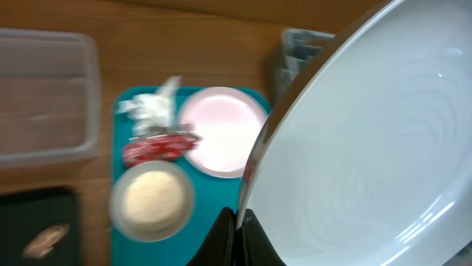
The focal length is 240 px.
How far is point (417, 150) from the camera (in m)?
0.127
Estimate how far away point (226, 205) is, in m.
0.440
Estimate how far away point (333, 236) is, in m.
0.133
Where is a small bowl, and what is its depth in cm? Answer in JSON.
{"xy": [135, 233], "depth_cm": 35.6}
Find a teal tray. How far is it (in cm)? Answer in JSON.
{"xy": [169, 252], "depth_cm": 39.0}
